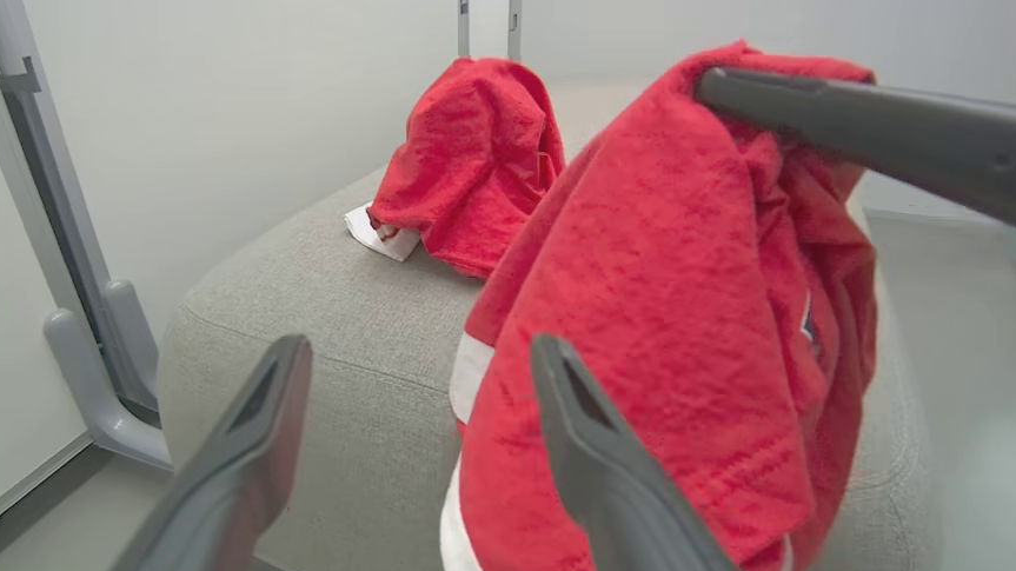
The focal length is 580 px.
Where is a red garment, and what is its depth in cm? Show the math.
Pixel: (477, 161)
Opposite edges: (430, 253), (523, 67)
Apparent span = √((523 − 430)² + (253 − 67)²) = 208 px
True span ≈ 14.9 cm
Depth = focal length × true span / apparent span = 580 × 14.9 / 208 = 41.5 cm
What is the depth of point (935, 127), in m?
0.124
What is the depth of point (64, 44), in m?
0.588
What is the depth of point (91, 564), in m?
0.640
